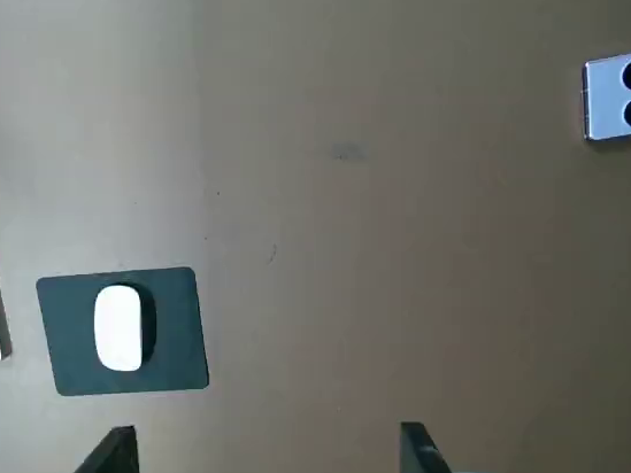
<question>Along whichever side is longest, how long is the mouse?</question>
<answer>11.0 centimeters</answer>
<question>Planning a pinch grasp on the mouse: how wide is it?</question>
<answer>6.1 centimeters</answer>
